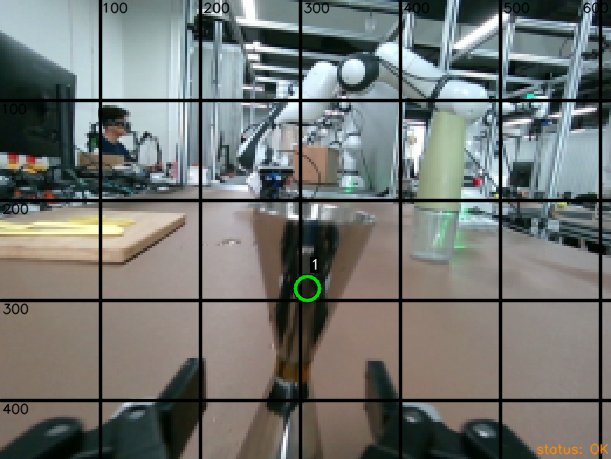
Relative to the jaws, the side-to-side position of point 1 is 10 mm right.
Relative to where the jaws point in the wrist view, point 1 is 46 mm up.
